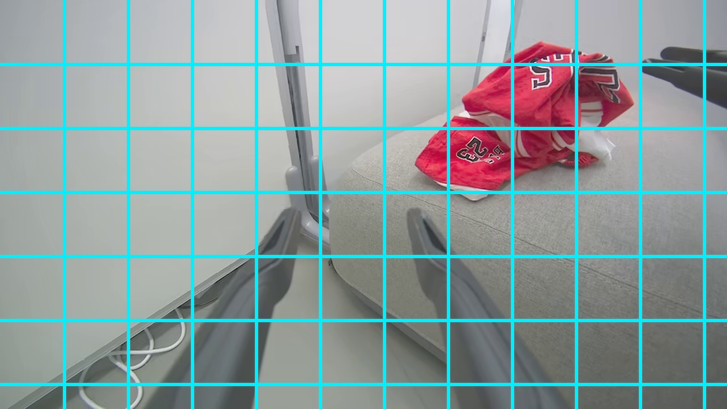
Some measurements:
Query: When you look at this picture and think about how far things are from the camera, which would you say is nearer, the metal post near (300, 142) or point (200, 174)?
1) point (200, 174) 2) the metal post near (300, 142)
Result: 1
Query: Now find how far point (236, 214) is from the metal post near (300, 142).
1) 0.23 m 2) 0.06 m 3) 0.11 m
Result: 1
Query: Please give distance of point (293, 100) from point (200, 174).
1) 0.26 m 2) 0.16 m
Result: 1
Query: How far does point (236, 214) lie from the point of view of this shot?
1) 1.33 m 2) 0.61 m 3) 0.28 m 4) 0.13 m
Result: 2
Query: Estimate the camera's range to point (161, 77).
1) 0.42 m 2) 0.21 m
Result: 1
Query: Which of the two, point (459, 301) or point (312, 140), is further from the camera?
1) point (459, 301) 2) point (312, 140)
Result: 2
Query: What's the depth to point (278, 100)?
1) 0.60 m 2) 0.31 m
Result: 1
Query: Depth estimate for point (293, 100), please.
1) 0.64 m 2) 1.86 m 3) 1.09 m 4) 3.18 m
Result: 1
